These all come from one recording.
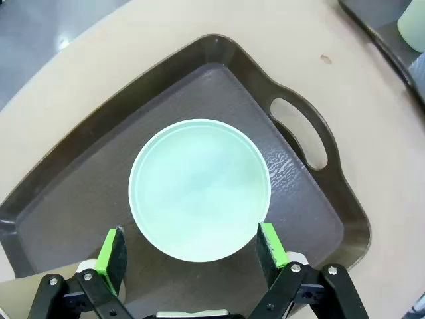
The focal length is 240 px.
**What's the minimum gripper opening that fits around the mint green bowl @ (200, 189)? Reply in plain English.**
Looks like 11.3cm.

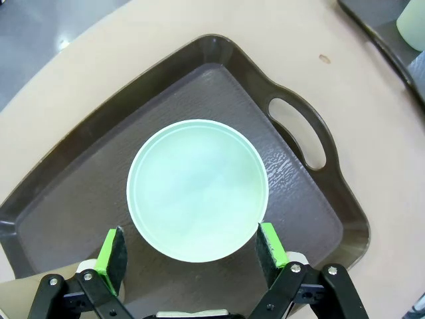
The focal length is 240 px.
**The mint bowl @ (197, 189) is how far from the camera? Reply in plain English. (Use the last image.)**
It's 19.3cm away.

